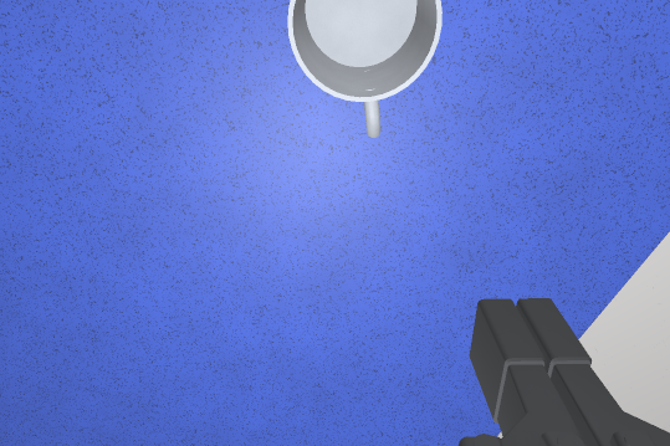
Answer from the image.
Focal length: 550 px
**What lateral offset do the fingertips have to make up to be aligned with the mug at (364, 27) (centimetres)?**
Left by 1.3 cm.

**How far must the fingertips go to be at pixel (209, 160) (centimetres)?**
38.7 cm.

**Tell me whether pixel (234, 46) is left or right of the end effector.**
Left.

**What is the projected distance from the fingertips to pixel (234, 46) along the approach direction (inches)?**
13.8 in.

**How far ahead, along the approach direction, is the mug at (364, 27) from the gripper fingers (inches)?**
13.4 in.

